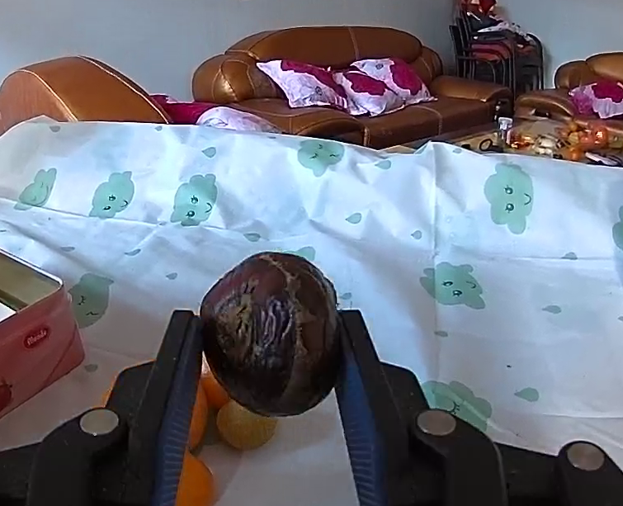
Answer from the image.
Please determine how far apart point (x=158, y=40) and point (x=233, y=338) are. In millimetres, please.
Estimated: 2843 mm.
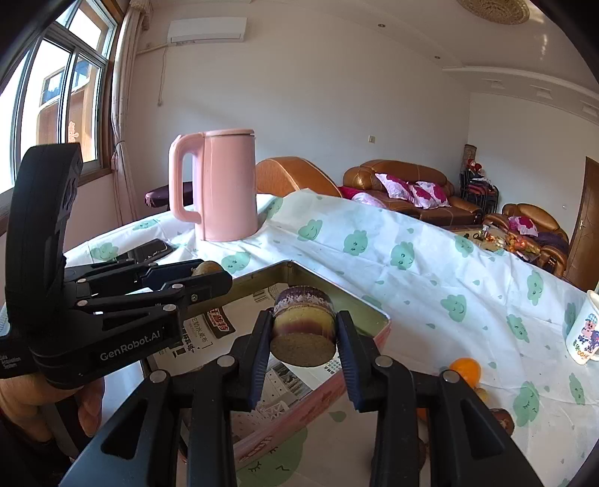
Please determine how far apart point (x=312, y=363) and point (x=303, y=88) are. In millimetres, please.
Estimated: 2741 mm.
